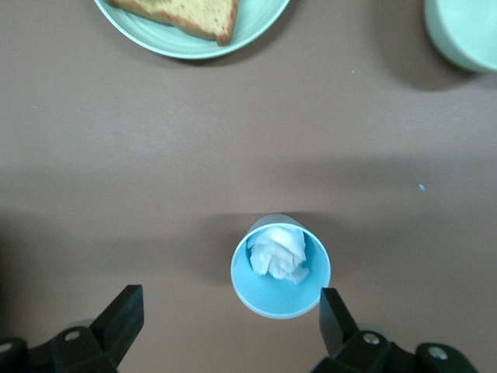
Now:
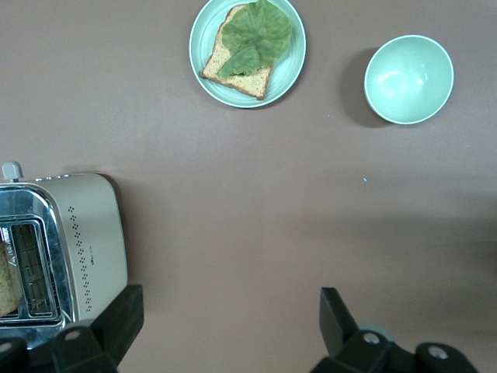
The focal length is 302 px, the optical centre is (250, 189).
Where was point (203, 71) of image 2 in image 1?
out of view
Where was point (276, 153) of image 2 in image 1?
[260, 146]
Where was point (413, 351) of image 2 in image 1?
on the gripper
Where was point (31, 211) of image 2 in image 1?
out of view
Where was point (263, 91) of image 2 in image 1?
[228, 24]
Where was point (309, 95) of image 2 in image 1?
[316, 35]
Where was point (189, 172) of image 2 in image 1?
[103, 188]
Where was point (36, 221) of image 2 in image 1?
out of view
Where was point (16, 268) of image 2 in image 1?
out of view
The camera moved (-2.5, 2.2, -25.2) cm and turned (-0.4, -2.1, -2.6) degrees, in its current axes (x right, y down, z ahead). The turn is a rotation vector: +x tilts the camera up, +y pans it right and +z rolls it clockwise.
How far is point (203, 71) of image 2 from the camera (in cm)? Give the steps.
Match in image 1: out of view, so can't triangulate
Depth by eye ≈ 51.2 cm
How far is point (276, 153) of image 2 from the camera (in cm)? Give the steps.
Match in image 1: (260, 146)
Lens distortion: small
Corrected for the turn = (260, 146) rotated by (0.4, 2.1, 2.6) degrees = (273, 145)
Disparity in y = 145 - 153 = -8 px, too small to triangulate
Depth by eye ≈ 55.1 cm
